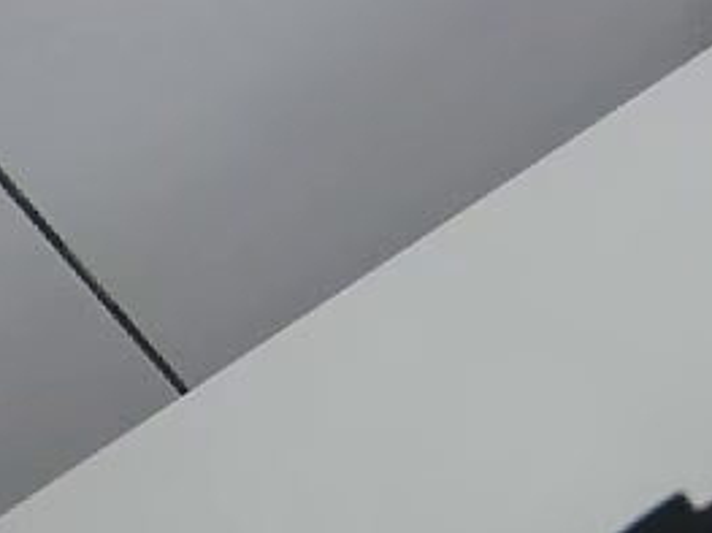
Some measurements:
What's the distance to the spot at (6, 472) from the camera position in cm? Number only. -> 53.1
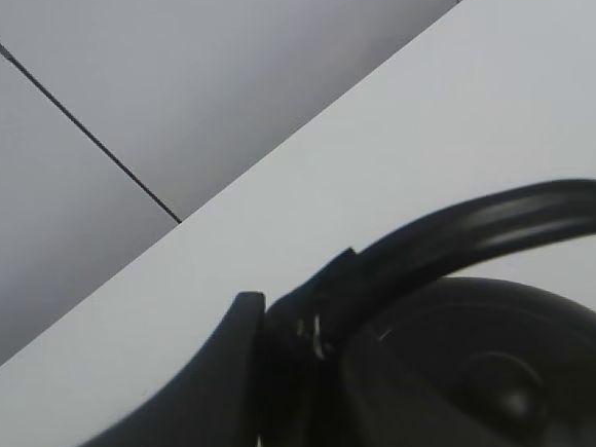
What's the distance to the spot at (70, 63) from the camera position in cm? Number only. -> 40.5
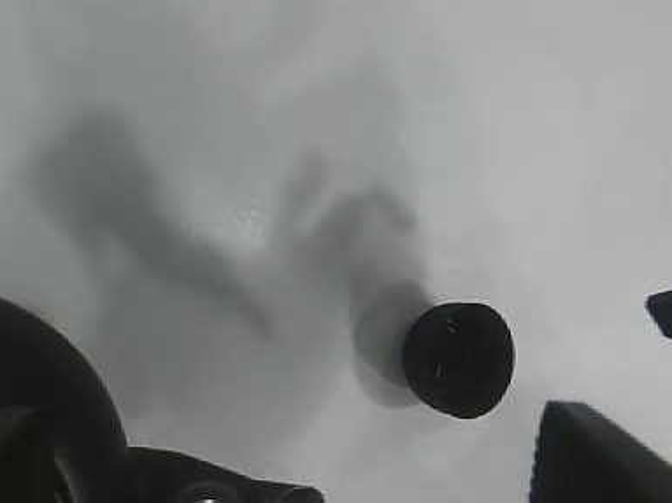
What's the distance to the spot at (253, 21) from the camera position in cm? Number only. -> 35.3
